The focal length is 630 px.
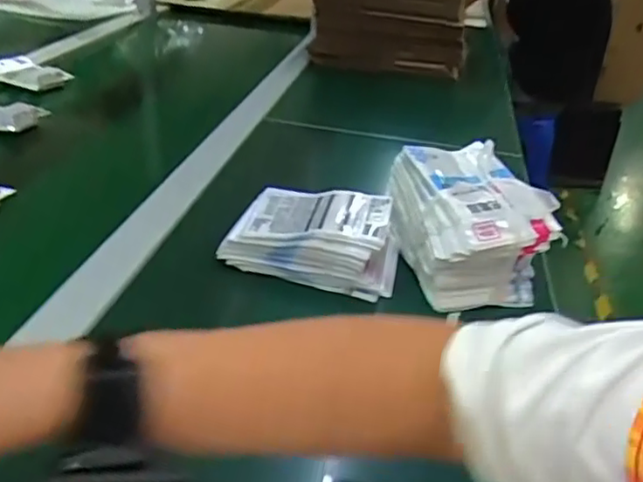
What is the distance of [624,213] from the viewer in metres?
2.694

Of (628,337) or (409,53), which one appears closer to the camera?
(628,337)

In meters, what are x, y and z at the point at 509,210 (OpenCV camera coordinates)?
(0.172, -0.028, 0.580)

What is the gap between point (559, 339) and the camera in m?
0.300

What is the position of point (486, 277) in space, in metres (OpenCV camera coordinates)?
(0.155, 0.034, 0.600)

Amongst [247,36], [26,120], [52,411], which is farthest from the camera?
[247,36]

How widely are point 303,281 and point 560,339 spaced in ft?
1.113

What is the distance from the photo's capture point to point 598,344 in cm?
28.5

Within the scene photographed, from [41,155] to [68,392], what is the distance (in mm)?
808

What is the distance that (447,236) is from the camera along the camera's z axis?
0.569 metres

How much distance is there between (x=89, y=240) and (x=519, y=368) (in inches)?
40.44

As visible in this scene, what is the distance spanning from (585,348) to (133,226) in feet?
3.988

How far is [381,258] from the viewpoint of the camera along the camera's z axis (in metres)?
0.606

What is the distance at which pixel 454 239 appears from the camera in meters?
0.566

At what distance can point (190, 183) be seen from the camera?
55.67 inches

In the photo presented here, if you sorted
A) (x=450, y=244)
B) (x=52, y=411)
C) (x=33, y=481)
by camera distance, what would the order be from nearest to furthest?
(x=52, y=411) < (x=33, y=481) < (x=450, y=244)

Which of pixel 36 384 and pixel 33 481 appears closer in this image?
pixel 36 384

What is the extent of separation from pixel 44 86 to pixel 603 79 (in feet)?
7.023

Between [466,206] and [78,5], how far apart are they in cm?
144.1

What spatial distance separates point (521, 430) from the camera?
0.939ft

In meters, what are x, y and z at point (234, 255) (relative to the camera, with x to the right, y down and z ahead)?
(-0.085, 0.014, 0.618)

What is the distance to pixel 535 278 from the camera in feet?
2.031

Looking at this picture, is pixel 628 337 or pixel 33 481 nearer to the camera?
pixel 628 337
